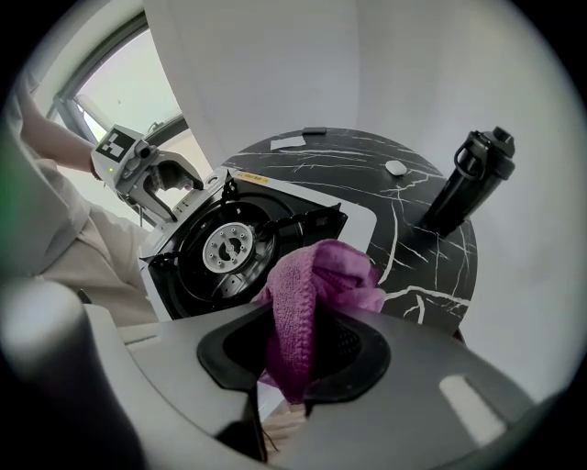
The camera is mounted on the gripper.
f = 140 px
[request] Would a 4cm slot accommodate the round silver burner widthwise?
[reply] No
